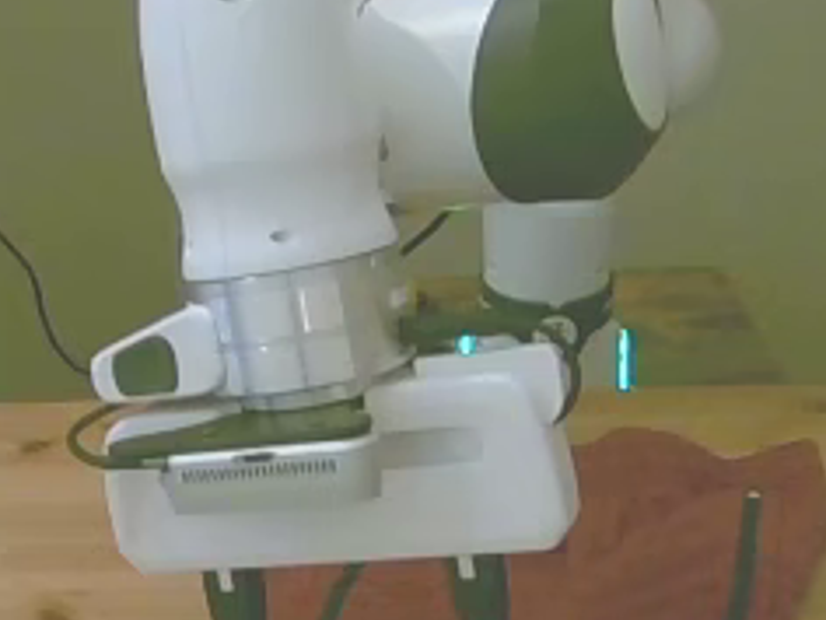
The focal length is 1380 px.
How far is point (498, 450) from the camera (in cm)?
53.3
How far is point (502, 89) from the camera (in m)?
0.52
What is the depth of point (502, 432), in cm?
53.0
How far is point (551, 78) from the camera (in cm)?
51.4
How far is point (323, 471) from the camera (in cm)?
56.2
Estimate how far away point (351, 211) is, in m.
0.52
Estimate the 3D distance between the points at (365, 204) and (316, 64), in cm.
5.6
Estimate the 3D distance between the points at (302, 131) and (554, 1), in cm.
10.7
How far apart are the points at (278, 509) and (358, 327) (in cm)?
9.1
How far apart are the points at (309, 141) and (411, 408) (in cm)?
10.9
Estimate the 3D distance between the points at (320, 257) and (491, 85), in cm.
9.5
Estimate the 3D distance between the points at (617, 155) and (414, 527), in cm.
16.6
